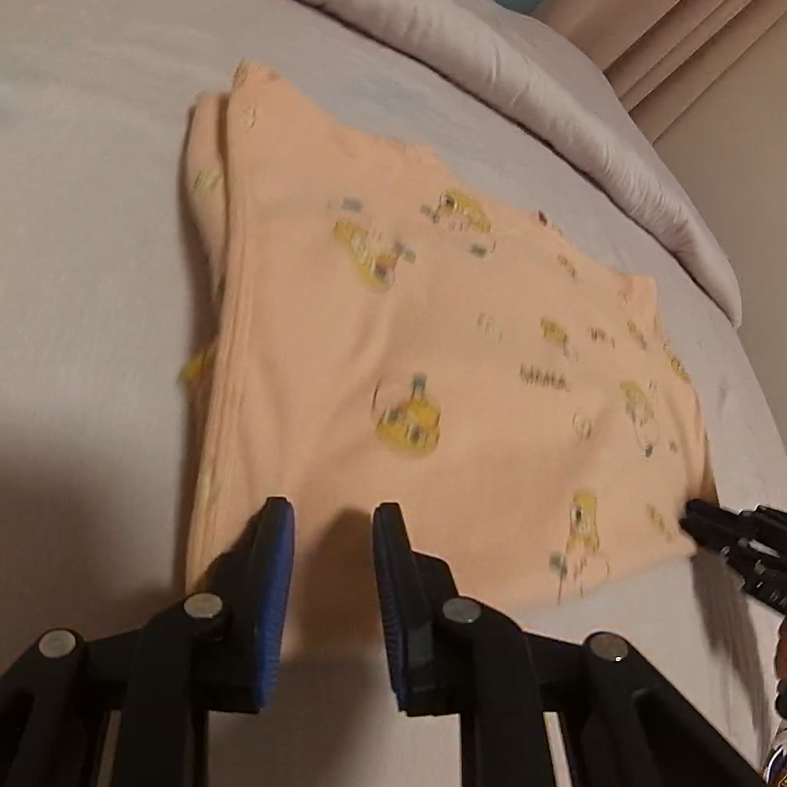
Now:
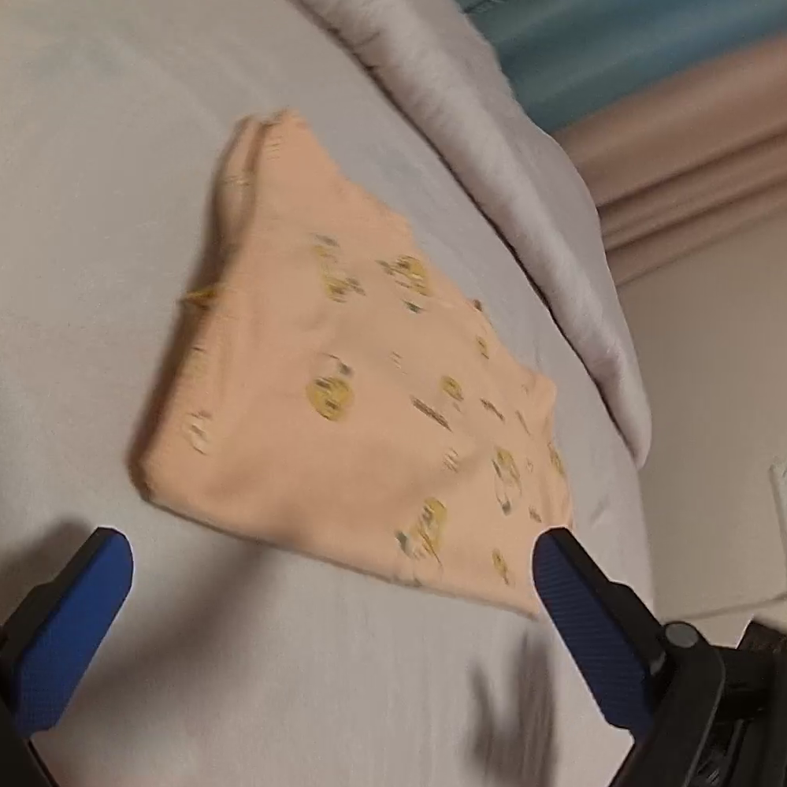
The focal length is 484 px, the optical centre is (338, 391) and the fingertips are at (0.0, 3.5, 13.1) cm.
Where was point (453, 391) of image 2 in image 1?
[556, 336]
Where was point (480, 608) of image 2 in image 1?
[651, 573]
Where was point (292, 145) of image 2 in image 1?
[266, 105]
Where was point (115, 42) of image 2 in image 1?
[2, 89]
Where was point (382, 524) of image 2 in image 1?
[532, 557]
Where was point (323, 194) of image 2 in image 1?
[324, 153]
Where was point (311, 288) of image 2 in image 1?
[346, 286]
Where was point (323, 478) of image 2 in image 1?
[439, 536]
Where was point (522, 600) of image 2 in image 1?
[683, 547]
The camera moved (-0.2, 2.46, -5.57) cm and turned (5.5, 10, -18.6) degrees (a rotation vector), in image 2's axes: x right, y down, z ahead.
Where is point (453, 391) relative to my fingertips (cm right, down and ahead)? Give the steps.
Match in image 1: (556, 336)
Lens distortion: noticeable, but triangulation still works here
With the camera's turn undone = (556, 336) rotated by (-5.5, -10, 18.6) degrees = (461, 439)
Parallax in y = 439 − 391 = 48 px
Pixels from centre = 439 − 391 = 48 px
Depth = (focal length × move down − pixels from centre × move ahead) ÷ parallax = (484 × 2.46 − 48 × (-5.57)) ÷ 48 = (1190.64 − (-267.36)) ÷ 48 = 1458 ÷ 48 = 30.4 cm
Right of the camera = (x − centre x) × depth ÷ focal length = (453 − 338) × 30.4 ÷ 484 = 7.2 cm
Down from the camera = (y − centre y) × depth ÷ focal length = (391 − 391) × 30.4 ÷ 484 = 0.0 cm
From the fingertips = (right, down, depth) − fingertips = (7.2, 0.0, 30.4) − (0.0, 3.5, 13.1) = (7.2, -3.5, 17.3) cm
Would closing now pinch that exact spot? no
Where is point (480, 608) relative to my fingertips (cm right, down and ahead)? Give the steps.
Match in image 1: (651, 573)
Lens distortion: too large to triangulate
Depth by eye ≈ 24.9 cm
Right of the camera ≈ 8.1 cm
Down from the camera ≈ 12.5 cm
From the fingertips = (right, down, depth) − fingertips = (8.1, 12.5, 24.9) − (0.0, 3.5, 13.1) = (8.1, 9.0, 11.8) cm
Would closing now pinch that exact spot? no
